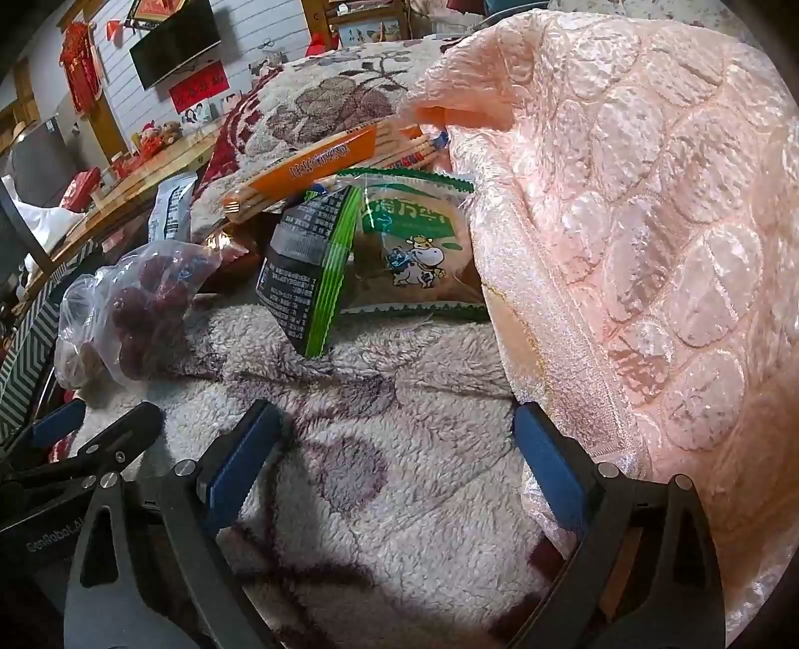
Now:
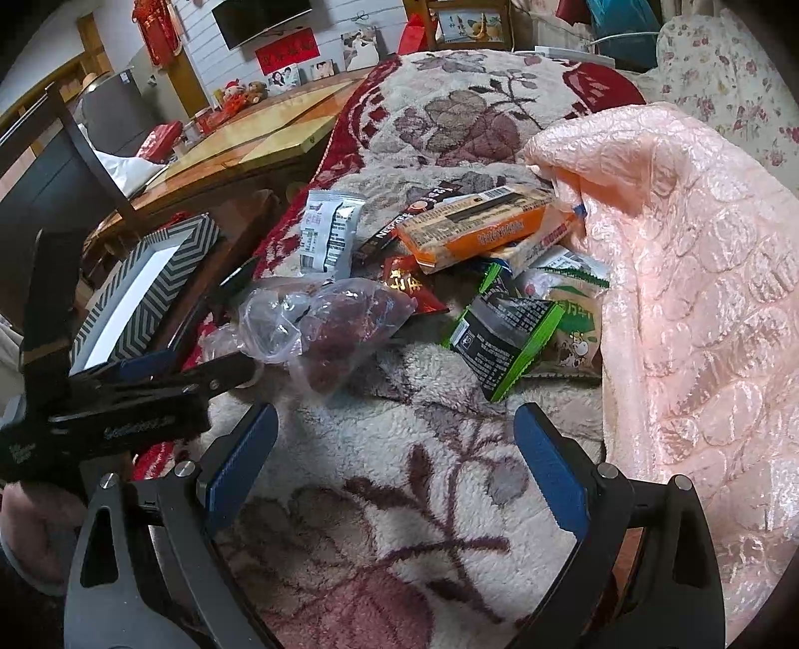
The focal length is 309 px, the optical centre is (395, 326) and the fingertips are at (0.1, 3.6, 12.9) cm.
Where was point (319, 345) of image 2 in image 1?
[113, 313]
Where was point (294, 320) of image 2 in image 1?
[104, 296]
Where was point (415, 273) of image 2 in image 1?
[231, 230]
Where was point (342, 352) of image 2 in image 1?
[144, 323]
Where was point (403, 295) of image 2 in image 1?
[207, 249]
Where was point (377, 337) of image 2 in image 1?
[175, 298]
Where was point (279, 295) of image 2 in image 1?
[94, 274]
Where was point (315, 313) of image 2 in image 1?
[115, 280]
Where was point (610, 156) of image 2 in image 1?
[458, 66]
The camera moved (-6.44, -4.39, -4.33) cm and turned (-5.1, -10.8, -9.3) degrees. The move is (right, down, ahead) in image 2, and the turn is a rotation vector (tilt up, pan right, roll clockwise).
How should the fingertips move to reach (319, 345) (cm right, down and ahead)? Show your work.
In image 1: (113, 313)
Lens distortion: too large to triangulate
Depth by eye: about 16.2 cm
Right of the camera = (x - centre x) * depth / focal length = (319 - 395) * 16.2 / 309 = -4.0 cm
Down from the camera = (y - centre y) * depth / focal length = (345 - 326) * 16.2 / 309 = 1.0 cm
Offset = (right, down, depth) - fingertips = (-4.0, 1.0, 16.2) - (0.1, 3.6, 12.9) = (-4.1, -2.6, 3.3) cm
Is that point where the fingertips would close? no
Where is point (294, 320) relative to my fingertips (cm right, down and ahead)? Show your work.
In image 1: (104, 296)
Lens distortion: too large to triangulate
Depth by eye: about 16.4 cm
Right of the camera: about -5.6 cm
Down from the camera: about -0.4 cm
Offset = (right, down, depth) - fingertips = (-5.6, -0.4, 16.4) - (0.1, 3.6, 12.9) = (-5.7, -4.0, 3.5) cm
Is that point where the fingertips would close? no
